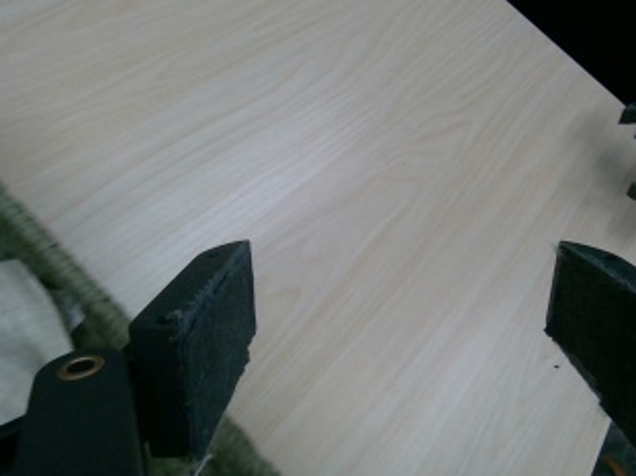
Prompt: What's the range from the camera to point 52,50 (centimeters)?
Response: 32.9 centimeters

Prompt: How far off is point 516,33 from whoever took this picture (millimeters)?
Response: 502 millimeters

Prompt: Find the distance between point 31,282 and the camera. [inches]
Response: 9.3 inches

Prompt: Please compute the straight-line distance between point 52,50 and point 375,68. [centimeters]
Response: 25.3 centimeters

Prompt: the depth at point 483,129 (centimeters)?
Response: 41.3 centimeters

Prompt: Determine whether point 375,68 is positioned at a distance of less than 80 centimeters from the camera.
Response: yes

